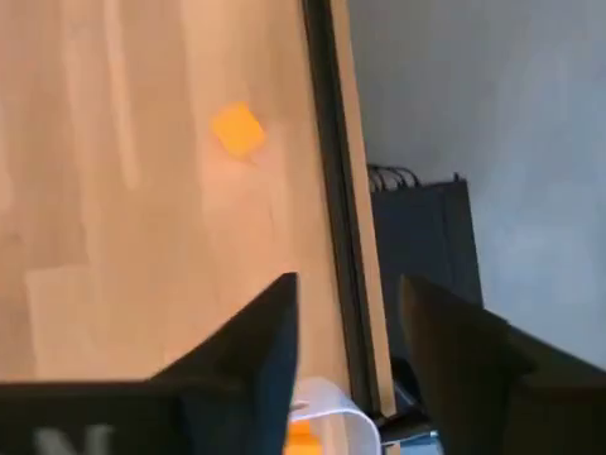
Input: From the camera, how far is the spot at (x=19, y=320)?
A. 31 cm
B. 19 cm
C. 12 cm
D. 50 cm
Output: A
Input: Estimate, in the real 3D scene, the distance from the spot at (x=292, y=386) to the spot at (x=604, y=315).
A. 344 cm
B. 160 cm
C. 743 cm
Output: B
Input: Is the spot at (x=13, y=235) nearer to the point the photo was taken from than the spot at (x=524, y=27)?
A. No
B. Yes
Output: B
